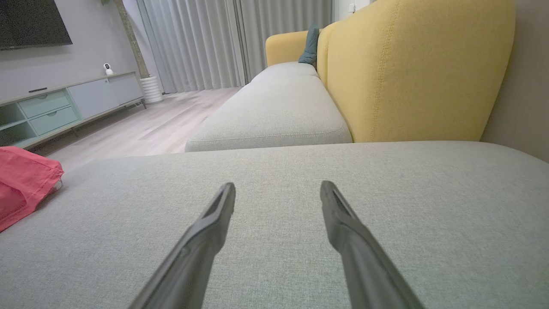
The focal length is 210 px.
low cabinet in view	Y
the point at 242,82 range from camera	367.9 centimetres
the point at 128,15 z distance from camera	298.7 centimetres
